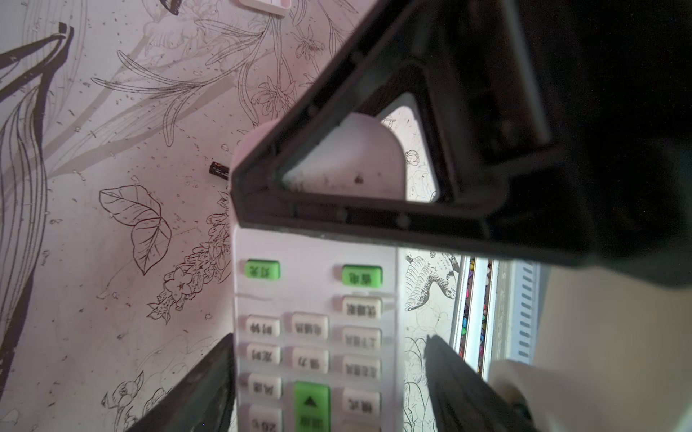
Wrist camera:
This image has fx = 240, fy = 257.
<question>When adding a border on one side to centre the batteries @ (x=219, y=169), which side is left without a border, left or right?</question>
<answer>Right.</answer>
<question>Sorting detections by x ascending, would the batteries @ (x=219, y=169) come after or before an object sitting exactly at the image centre?</question>
<answer>Before.</answer>
